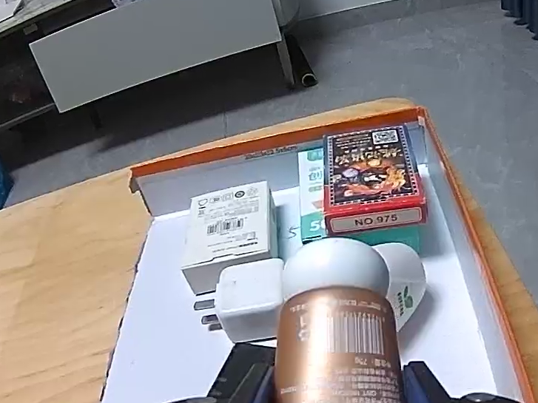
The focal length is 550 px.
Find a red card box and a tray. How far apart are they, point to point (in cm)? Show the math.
Red card box: pixel (377, 185), depth ≈ 31.8 cm
Tray: pixel (469, 244), depth ≈ 28.9 cm
Gap in the image plane ≈ 5.9 cm
Depth gap = 31.8 - 28.9 = 2.9 cm
Straight-line distance = sqrt(gap in the image plane^2 + depth gap^2) = sqrt(5.9^2 + 2.9^2) = 6.6 cm
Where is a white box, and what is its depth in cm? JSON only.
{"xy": [230, 229], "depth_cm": 35.2}
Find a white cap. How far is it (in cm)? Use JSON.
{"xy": [335, 267], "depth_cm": 14.5}
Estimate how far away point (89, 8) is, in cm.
120.4
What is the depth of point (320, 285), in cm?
14.3
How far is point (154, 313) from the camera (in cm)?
34.6
